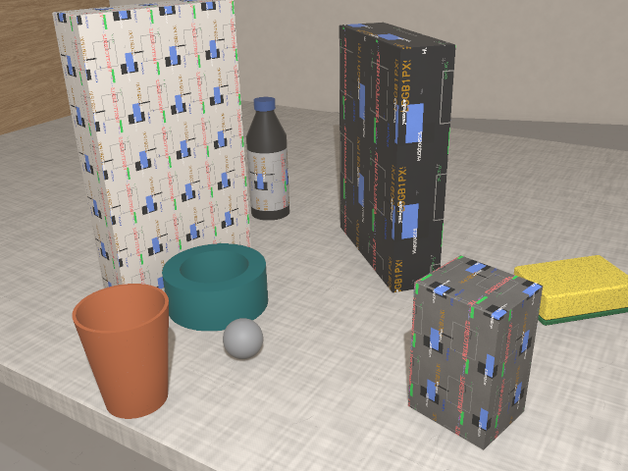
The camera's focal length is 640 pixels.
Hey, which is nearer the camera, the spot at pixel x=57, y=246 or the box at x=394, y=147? the box at x=394, y=147
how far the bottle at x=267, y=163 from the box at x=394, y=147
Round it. 0.27 m
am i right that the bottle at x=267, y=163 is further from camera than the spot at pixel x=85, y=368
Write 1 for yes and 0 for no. 1
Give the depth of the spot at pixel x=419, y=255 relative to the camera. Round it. 0.73 m
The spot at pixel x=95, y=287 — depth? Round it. 0.77 m
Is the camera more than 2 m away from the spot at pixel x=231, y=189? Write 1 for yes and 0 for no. 0
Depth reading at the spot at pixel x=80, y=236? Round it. 0.90 m
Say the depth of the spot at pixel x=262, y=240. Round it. 0.88 m
